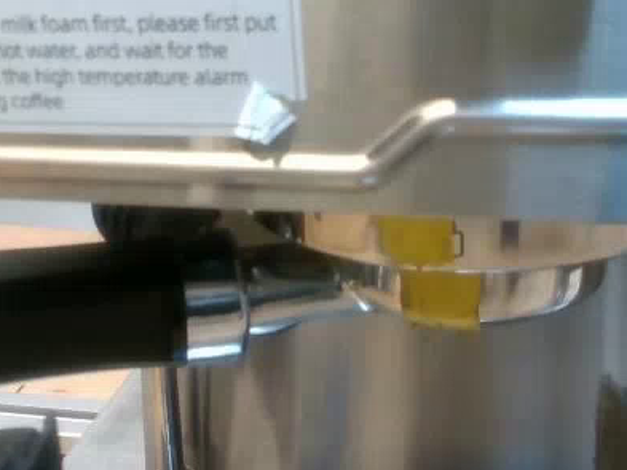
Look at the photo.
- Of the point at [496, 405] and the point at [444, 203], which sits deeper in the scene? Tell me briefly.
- Looks like the point at [496, 405].
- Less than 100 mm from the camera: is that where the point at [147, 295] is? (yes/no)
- No
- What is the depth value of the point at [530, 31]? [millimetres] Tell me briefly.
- Approximately 126 mm.
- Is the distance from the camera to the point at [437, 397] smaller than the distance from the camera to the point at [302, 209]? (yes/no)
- No
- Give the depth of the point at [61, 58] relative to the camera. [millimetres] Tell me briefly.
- Roughly 143 mm from the viewpoint.
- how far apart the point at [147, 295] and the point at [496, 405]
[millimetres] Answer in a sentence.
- I'd say 124 mm.
